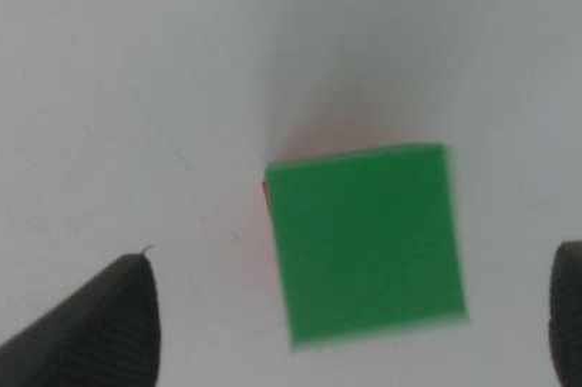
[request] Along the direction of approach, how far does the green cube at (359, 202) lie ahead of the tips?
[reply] Roughly 5.0 cm.
